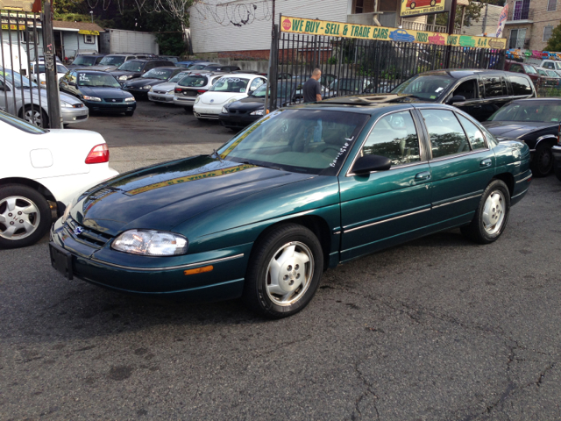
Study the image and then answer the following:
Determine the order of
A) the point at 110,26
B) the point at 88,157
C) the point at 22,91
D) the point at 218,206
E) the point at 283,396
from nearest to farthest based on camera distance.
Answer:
the point at 283,396 → the point at 218,206 → the point at 88,157 → the point at 22,91 → the point at 110,26

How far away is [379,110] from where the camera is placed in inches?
184

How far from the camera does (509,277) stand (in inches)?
191

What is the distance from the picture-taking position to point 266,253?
364cm

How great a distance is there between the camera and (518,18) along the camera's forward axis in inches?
2168

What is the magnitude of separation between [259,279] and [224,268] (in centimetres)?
28

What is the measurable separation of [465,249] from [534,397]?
9.11 ft

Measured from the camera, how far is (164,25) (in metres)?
44.9

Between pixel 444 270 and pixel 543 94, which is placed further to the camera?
pixel 543 94

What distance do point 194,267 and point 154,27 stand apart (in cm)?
4611

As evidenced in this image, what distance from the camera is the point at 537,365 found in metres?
3.33

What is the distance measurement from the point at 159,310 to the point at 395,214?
82.8 inches

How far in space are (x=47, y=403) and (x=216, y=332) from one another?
1.16 metres

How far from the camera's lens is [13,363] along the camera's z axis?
3.20 meters

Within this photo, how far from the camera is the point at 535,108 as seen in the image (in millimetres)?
10406

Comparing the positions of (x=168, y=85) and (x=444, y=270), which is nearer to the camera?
(x=444, y=270)

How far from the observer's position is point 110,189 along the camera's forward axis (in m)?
4.19

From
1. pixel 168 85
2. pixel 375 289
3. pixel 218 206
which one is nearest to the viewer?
pixel 218 206

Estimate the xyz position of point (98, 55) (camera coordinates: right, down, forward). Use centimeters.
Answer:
(-1018, -866, 2975)

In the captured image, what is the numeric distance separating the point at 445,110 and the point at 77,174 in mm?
3835

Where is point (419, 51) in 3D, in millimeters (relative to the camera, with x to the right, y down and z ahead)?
(4083, -4676, 15617)

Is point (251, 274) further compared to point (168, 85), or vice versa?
point (168, 85)

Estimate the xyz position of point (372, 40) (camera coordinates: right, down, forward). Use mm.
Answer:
(2522, -4626, 14492)
